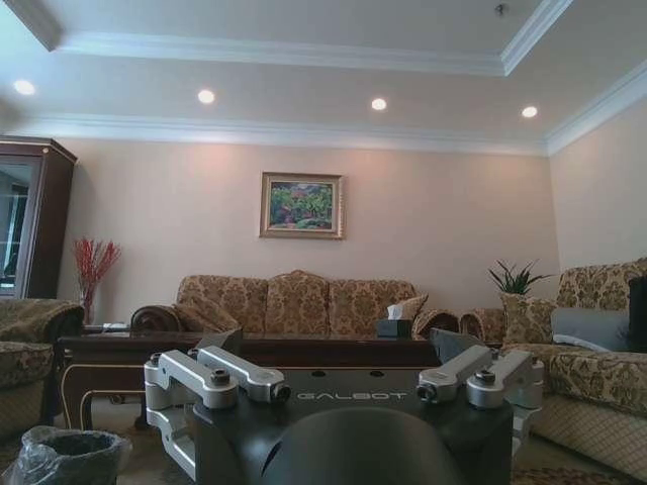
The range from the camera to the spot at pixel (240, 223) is 3.70 meters.
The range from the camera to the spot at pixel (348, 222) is 3.77 meters.
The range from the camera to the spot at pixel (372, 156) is 3.93 meters.
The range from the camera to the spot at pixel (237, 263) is 3.63 meters.
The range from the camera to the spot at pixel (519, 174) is 4.00 meters.
